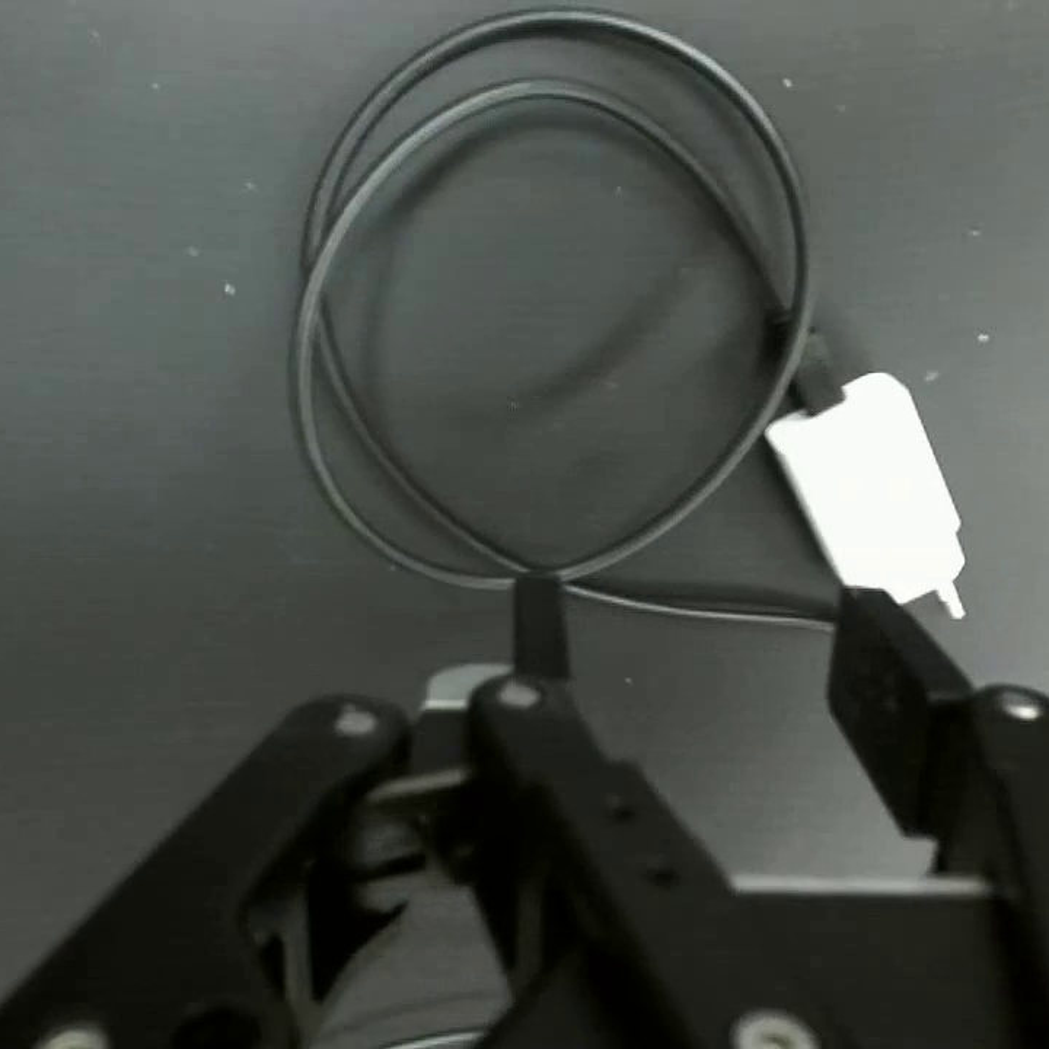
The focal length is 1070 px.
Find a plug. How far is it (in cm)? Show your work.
Position in the image: (871, 488)
Opposite edges: (819, 543), (944, 480)
Apparent size = √((944 - 819)² + (543 - 480)²) = 140 px
Physical size ≈ 4.1 cm
Depth = focal length · physical size / apparent size = 1070 · 4.1 / 140 = 31.3 cm
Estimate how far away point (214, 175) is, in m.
0.28
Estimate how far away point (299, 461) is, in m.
0.32
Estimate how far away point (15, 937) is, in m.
0.39
